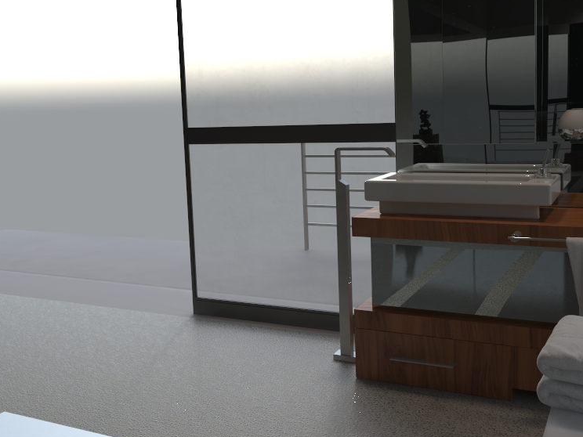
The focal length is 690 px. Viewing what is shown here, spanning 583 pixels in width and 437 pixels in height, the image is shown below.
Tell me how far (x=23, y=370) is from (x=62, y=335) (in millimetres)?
489

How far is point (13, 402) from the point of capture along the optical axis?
9.59 feet

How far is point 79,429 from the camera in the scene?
8.71ft

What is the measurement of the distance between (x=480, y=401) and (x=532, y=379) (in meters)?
0.22

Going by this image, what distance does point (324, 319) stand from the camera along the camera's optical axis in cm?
369

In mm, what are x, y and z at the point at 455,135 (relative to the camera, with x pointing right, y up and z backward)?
(741, 374, -3132)

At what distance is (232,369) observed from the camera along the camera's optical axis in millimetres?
3201

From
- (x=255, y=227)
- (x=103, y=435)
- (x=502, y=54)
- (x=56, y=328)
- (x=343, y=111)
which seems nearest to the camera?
(x=103, y=435)

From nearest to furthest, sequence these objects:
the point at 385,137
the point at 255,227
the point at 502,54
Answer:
the point at 502,54 < the point at 385,137 < the point at 255,227

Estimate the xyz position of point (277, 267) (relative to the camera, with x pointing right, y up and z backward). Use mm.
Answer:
(-193, -682, -9747)

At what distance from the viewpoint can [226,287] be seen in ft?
30.6

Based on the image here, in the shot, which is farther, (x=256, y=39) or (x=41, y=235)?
(x=41, y=235)

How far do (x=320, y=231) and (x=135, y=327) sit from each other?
253 cm

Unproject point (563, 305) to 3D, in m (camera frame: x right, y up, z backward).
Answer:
(1.03, -0.33, -2.66)

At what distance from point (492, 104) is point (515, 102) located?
10 cm

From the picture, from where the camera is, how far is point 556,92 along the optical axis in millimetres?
3134

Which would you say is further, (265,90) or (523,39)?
(265,90)

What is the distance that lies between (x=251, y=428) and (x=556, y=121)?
1.90 metres

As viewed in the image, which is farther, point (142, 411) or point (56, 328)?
point (56, 328)

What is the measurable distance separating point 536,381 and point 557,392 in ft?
4.11

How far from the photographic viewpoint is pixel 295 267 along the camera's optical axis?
9571 millimetres

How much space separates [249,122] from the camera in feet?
21.0

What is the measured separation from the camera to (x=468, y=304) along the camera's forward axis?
9.28 feet
